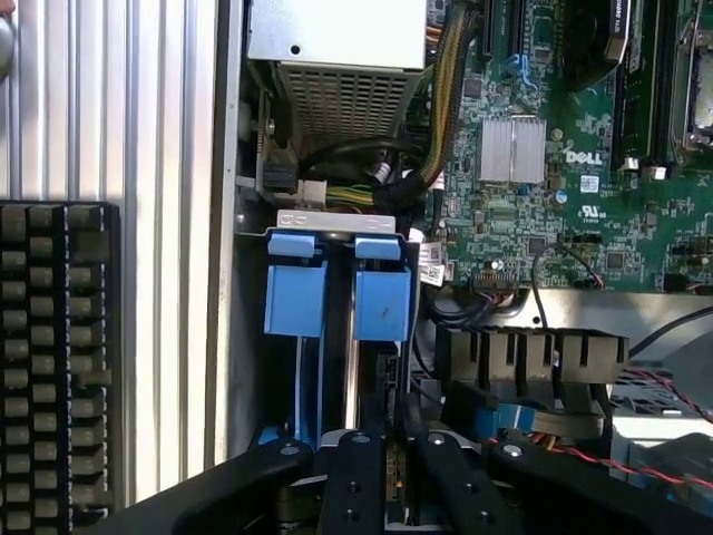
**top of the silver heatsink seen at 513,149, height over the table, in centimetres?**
Around 2.6 cm

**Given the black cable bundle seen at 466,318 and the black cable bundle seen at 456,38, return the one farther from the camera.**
The black cable bundle seen at 466,318

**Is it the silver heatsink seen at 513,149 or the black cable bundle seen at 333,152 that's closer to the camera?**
The black cable bundle

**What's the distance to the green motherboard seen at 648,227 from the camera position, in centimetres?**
Around 31.2 cm

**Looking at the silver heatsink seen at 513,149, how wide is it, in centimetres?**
Around 4.3 cm

